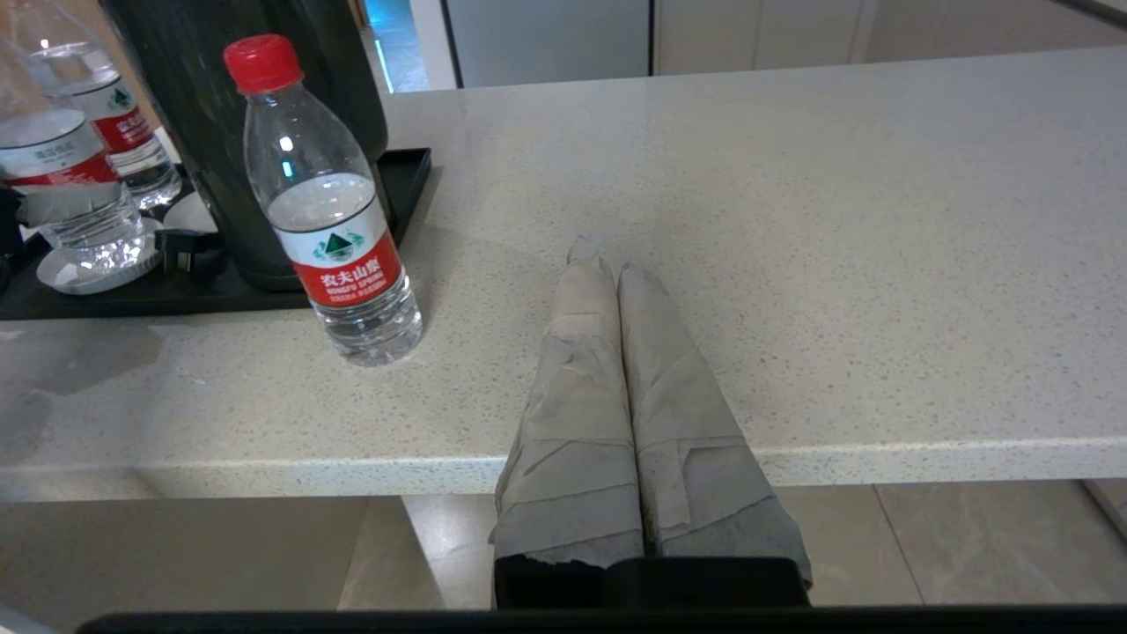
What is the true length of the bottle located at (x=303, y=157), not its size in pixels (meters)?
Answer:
The longest side of the bottle located at (x=303, y=157) is approximately 0.202 meters.
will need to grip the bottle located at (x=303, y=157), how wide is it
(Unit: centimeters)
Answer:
The span of the bottle located at (x=303, y=157) from edge to edge is 6.2 centimeters.
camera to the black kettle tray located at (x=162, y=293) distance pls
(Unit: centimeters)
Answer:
The camera is separated from the black kettle tray located at (x=162, y=293) by 46.7 centimeters.
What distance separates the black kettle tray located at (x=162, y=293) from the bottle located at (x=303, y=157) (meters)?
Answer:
The Euclidean distance from the black kettle tray located at (x=162, y=293) to the bottle located at (x=303, y=157) measures 0.274 meters.
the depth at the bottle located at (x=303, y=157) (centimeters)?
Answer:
In camera coordinates, the bottle located at (x=303, y=157) has a depth of 29.1 centimeters.
